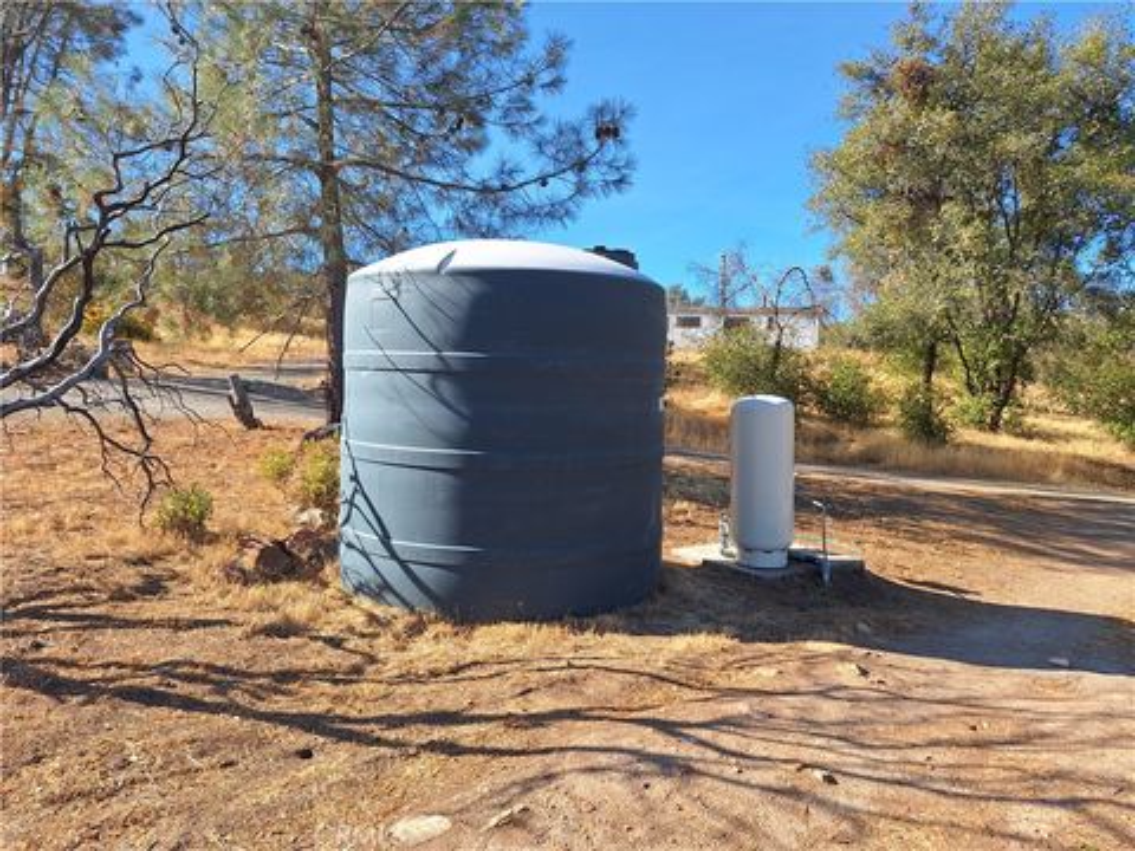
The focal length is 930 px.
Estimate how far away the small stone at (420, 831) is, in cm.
308.0
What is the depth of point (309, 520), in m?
7.537
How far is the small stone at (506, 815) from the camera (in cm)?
315.0
